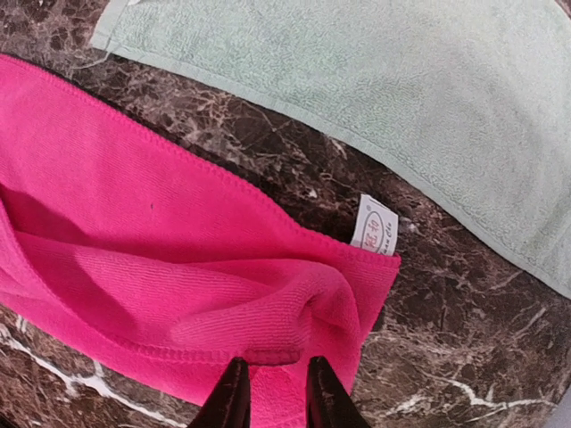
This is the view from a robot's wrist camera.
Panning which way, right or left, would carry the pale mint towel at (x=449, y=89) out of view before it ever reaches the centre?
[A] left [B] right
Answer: [A]
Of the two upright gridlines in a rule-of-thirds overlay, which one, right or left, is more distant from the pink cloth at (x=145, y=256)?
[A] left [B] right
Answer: [B]
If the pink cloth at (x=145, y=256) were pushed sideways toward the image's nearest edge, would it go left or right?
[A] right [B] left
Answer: [B]
